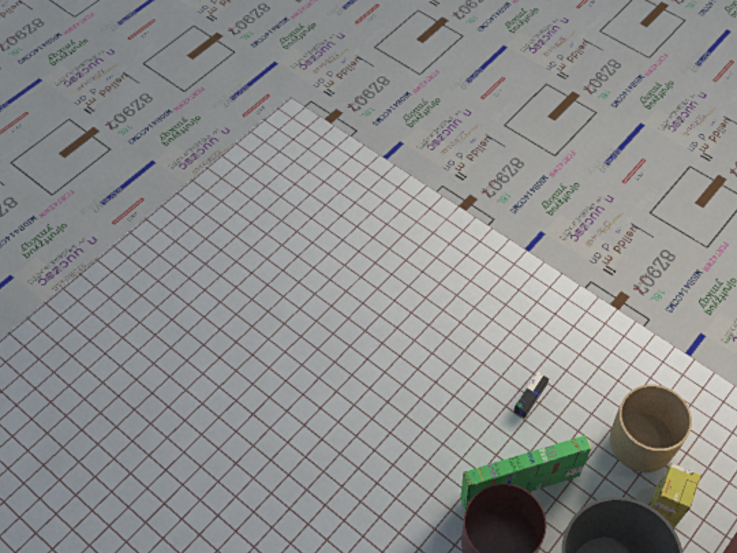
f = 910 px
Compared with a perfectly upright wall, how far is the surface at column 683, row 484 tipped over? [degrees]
90
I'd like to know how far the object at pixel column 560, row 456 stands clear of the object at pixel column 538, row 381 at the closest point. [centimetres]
6.5
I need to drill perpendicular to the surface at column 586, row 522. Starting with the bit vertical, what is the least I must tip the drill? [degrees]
78
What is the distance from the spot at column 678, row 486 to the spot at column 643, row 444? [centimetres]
10.0
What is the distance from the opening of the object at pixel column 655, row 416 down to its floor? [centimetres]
6.4
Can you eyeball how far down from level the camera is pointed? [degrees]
57
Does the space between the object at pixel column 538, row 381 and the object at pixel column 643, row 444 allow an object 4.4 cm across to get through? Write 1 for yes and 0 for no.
1
